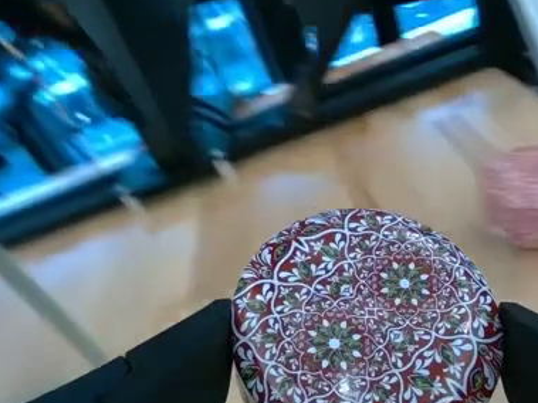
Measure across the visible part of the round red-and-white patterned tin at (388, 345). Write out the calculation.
Actual size ≈ 5.6 cm
Edges: (233, 345), (501, 345)
Apparent size = 501 - 233 = 268 px
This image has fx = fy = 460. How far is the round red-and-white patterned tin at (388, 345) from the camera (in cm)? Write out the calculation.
Depth = focal length * actual size / apparent size = 460 * 5.6 / 268 = 9.6 cm
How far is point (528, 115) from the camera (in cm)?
39.5
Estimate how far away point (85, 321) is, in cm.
37.3
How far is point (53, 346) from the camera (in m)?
0.363
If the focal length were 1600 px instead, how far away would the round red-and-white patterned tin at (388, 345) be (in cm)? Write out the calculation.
Depth = focal length * actual size / apparent size = 1600 * 5.6 / 268 = 33.4 cm
